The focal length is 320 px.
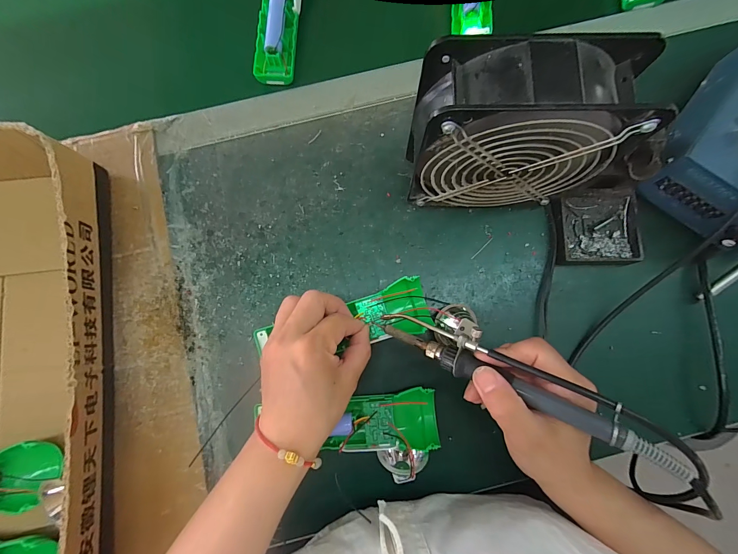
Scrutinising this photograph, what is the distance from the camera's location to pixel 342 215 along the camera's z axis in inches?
12.96

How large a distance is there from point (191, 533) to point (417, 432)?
0.183 meters

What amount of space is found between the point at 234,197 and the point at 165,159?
0.081m

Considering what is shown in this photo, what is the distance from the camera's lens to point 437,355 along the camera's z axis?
9.80 inches

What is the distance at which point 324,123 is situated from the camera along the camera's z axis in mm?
336

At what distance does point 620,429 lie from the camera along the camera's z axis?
18.9cm

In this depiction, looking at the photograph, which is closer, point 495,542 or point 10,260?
point 495,542

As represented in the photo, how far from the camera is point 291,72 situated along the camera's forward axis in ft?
1.105

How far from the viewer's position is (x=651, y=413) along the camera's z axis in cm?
35.1

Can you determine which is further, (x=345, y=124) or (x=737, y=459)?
(x=737, y=459)

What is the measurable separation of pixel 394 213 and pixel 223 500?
10.56 inches

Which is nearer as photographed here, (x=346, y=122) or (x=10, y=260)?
(x=346, y=122)

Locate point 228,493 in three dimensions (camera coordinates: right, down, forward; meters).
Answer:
(-0.091, 0.140, 0.210)

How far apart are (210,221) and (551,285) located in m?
0.344

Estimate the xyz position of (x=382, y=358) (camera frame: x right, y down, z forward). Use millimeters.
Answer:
(13, 80, 317)

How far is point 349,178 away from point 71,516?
0.344 m

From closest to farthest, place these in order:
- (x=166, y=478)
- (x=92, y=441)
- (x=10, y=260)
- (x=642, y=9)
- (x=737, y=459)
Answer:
(x=92, y=441)
(x=166, y=478)
(x=642, y=9)
(x=10, y=260)
(x=737, y=459)

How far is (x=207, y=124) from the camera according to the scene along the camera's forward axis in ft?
1.111

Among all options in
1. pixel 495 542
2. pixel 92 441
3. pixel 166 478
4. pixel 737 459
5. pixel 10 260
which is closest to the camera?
pixel 495 542

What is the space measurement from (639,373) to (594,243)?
0.173 meters

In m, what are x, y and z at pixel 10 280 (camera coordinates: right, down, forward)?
(-0.344, 0.003, 0.310)

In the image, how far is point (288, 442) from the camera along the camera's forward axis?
0.213 m

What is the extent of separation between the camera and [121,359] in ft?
0.998
